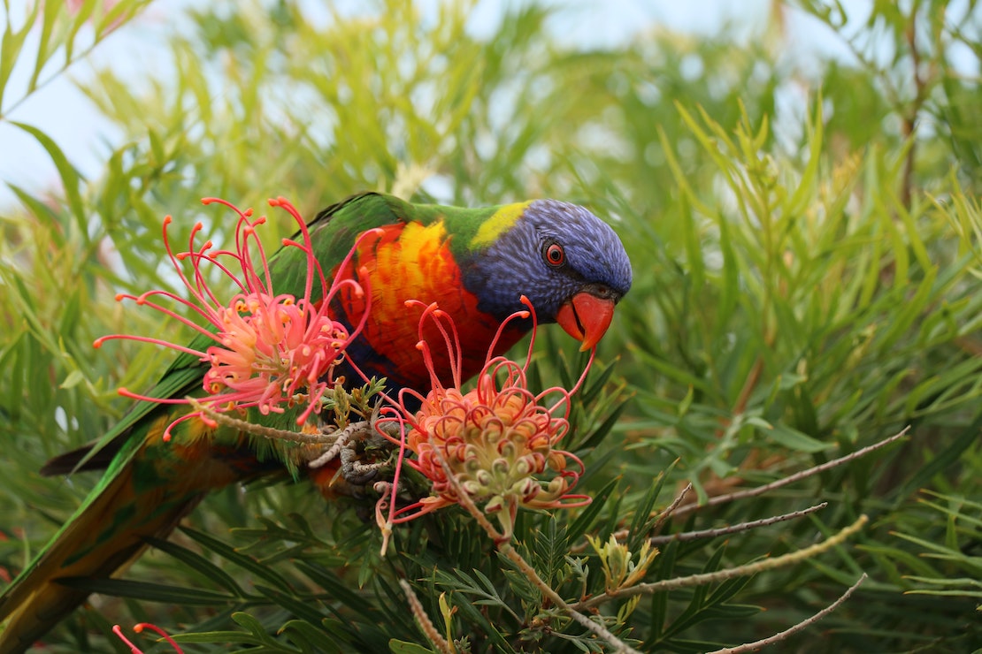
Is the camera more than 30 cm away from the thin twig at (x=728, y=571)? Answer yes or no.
yes
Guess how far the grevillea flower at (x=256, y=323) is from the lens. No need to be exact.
The depth of the grevillea flower at (x=256, y=323) is 44 cm.
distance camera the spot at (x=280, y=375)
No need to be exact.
Measured from the camera, the spot at (x=280, y=375) is 44 cm away.
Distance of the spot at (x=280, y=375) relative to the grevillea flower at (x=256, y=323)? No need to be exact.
Straight-line distance, the grevillea flower at (x=256, y=323) to the spot at (x=280, y=375): 2 cm.
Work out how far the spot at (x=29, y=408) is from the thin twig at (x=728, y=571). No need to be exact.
The estimated distance from the thin twig at (x=728, y=571) to the spot at (x=29, y=408) is 42 cm.
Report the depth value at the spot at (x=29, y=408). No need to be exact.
The distance between the camera and the spot at (x=29, y=408) comes out to 65 cm.
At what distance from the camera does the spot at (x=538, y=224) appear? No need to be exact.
Along the camera's viewing axis, the spot at (x=538, y=224) is 66 cm out.
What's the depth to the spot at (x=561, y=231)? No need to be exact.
The spot at (x=561, y=231) appears at a camera distance of 65 cm.
